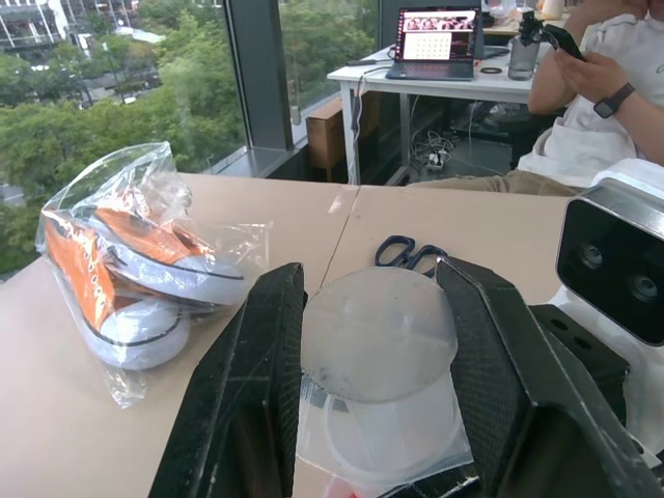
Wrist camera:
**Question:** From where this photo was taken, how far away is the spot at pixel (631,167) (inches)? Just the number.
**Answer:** 4.8

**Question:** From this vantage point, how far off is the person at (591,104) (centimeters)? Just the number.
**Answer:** 91.2

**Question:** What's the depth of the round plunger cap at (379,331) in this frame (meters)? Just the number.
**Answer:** 0.097

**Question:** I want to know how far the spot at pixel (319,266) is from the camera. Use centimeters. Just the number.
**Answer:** 47.3

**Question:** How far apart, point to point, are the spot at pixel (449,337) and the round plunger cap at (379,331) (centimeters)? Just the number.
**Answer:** 1.6

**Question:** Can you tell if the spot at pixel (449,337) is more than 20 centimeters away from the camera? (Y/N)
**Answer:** N

